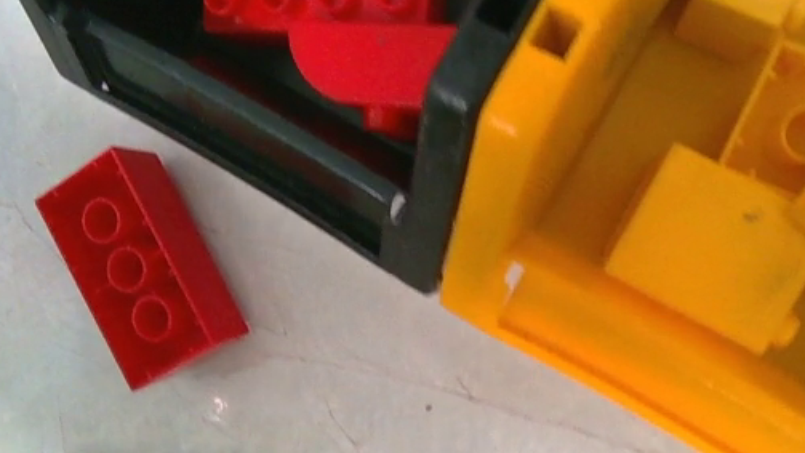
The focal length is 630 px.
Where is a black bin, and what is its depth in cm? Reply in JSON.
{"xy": [437, 133], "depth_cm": 10.7}
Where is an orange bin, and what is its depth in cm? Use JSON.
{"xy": [573, 55], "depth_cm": 9.5}
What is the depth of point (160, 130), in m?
0.163
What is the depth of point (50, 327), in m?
0.212
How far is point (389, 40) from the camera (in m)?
0.146
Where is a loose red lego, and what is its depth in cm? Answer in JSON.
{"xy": [141, 266], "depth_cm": 18.3}
